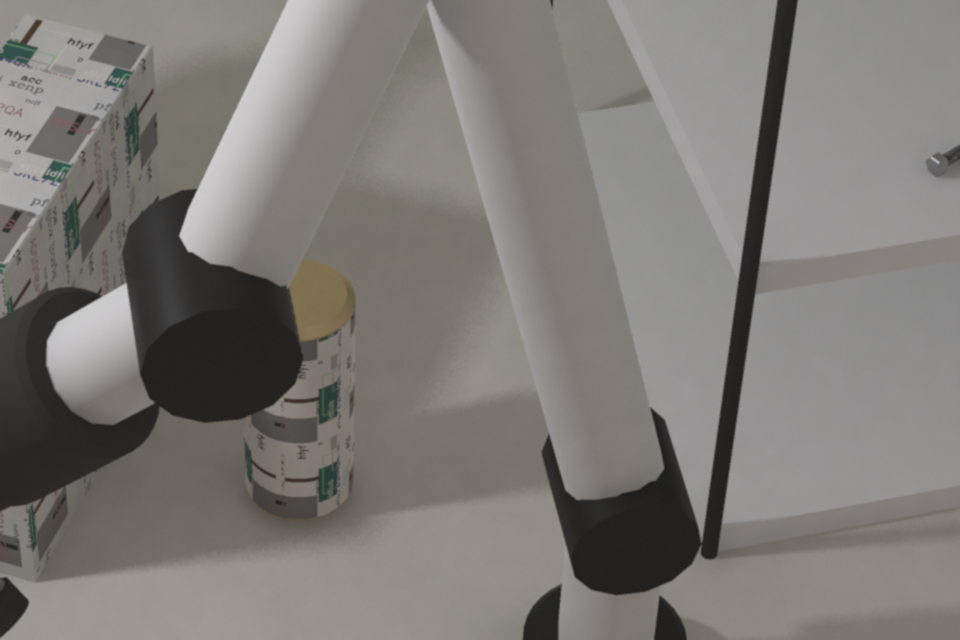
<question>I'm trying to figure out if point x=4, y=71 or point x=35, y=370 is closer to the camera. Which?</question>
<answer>The nearer one is point x=35, y=370.</answer>
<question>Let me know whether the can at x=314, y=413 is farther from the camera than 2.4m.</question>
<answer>Nope</answer>
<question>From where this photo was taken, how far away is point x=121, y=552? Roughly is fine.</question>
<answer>Point x=121, y=552 sits about 1.5m away.</answer>
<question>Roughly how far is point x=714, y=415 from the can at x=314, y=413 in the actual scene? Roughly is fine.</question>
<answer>approx 0.2m</answer>
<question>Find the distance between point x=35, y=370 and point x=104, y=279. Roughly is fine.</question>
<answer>Roughly 0.3m.</answer>
